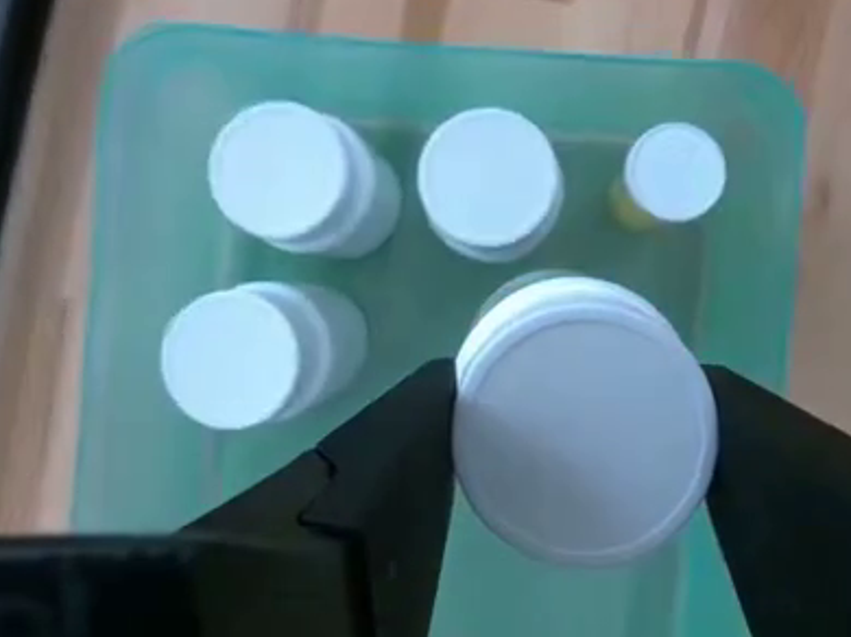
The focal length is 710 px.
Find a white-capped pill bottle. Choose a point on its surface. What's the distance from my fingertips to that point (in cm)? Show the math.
Where the fingertips would meet: pixel (585, 403), depth ~ 11.0 cm
White-capped pill bottle: pixel (583, 415), depth ~ 9.3 cm
Forward = object depth - fingertip depth = 9.3 - 11.0 = -1.7 cm
Right of the fingertips ~ -0.2 cm
Down from the fingertips ~ -0.1 cm
Total distance = sqrt(forward**2 + right**2 + down**2) = sqrt((-1.7)**2 + (-0.2)**2 + (-0.1)**2) = 1.7 cm
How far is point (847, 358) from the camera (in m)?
0.25
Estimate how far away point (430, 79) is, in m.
0.20
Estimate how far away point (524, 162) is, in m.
0.18
